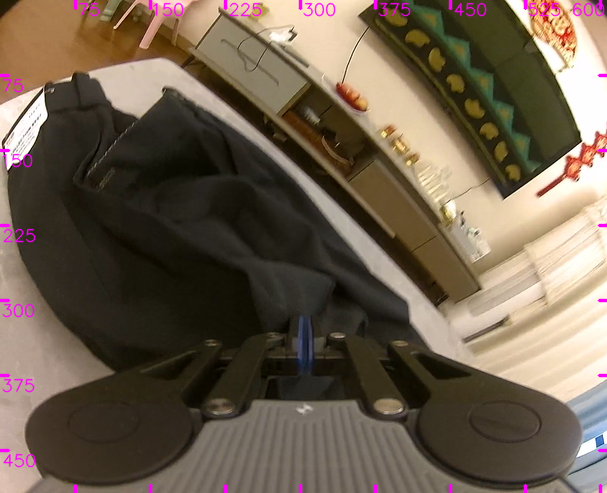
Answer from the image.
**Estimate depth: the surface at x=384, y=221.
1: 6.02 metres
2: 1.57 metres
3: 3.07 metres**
2: 1.57 metres

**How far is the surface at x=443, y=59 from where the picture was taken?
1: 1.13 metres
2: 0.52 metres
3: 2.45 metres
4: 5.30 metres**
1: 1.13 metres

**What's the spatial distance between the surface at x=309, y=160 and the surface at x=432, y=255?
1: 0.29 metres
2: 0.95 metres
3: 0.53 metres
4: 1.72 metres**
2: 0.95 metres

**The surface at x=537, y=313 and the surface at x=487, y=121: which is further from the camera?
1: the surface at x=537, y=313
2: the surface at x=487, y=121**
1: the surface at x=537, y=313

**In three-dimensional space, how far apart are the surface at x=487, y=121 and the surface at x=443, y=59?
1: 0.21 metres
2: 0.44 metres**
2: 0.44 metres

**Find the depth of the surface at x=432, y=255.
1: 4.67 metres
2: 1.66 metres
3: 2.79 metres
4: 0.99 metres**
2: 1.66 metres

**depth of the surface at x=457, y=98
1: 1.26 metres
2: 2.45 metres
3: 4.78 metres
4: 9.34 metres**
1: 1.26 metres

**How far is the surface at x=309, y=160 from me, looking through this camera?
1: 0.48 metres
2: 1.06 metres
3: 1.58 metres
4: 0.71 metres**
3: 1.58 metres

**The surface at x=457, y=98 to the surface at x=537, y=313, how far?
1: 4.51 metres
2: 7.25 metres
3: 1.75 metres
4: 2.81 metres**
3: 1.75 metres

